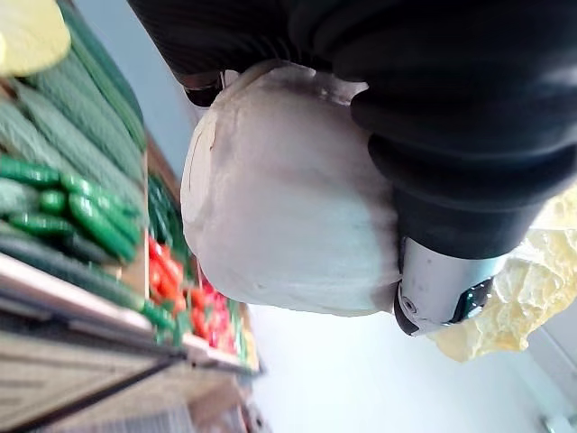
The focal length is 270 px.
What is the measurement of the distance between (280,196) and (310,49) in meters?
0.039

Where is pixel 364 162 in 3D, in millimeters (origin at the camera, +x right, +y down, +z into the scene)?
(20, -19, 82)

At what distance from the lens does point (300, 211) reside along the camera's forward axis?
8.5cm

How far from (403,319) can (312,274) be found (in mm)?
39

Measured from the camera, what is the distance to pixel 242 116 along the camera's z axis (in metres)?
0.085

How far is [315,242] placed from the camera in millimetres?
89

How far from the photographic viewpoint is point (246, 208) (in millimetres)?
90

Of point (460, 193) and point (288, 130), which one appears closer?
point (460, 193)

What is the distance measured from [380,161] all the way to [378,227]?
2.5 cm

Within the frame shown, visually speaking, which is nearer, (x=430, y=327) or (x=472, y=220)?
(x=472, y=220)

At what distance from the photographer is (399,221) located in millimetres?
83

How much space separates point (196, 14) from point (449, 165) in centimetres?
7.2

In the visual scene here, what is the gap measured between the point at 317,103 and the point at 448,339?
108mm

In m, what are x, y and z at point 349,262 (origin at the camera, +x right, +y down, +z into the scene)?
(0.018, 0.013, 0.092)

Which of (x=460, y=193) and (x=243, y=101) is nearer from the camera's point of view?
(x=460, y=193)

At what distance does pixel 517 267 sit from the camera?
0.109 meters

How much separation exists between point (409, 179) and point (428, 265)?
0.032 m

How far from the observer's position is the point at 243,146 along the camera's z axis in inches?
3.42

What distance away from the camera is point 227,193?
3.64 inches

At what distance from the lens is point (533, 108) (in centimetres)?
4.6

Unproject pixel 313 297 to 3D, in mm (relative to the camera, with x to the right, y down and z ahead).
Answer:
(6, 27, 102)
